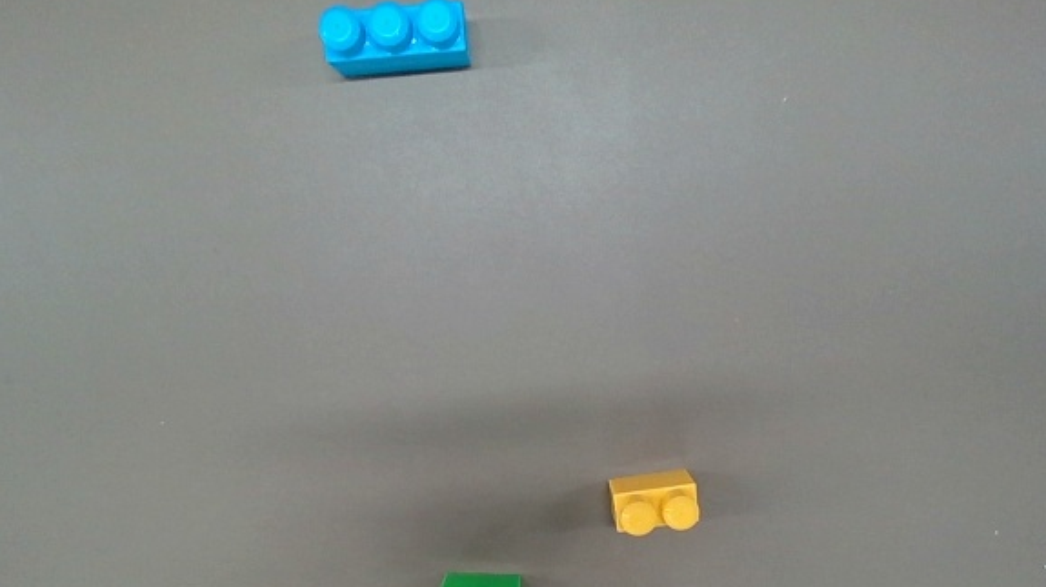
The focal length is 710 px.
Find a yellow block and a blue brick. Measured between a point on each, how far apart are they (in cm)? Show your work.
Yellow block: pixel (653, 500), depth ≈ 52.3 cm
Blue brick: pixel (382, 40), depth ≈ 45.4 cm
Difference across the image ≈ 36.0 cm
Depth difference = 52.3 − 45.4 = 6.9 cm
Total distance = √(difference across the image² + depth difference²) = √(36.0² + 6.9²) = 36.7 cm
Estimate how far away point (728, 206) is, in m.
0.52
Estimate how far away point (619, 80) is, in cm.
49.9
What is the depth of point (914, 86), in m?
0.50
